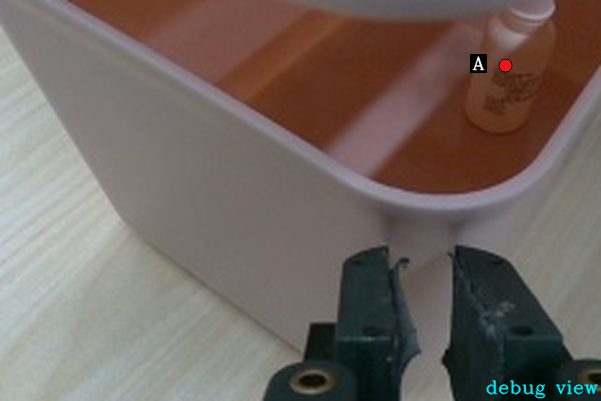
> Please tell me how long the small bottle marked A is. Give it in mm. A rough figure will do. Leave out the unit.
61
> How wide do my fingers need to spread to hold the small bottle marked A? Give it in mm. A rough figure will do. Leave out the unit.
29
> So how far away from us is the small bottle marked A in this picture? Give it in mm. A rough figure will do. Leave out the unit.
236
